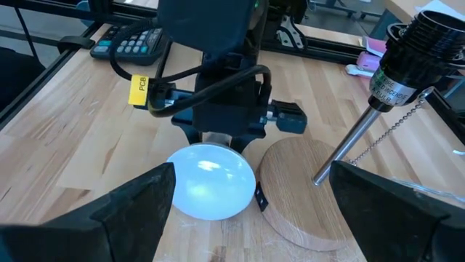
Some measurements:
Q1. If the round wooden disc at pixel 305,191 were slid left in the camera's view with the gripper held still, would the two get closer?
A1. Yes.

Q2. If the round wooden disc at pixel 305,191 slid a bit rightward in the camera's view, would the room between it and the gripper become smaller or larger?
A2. Larger.

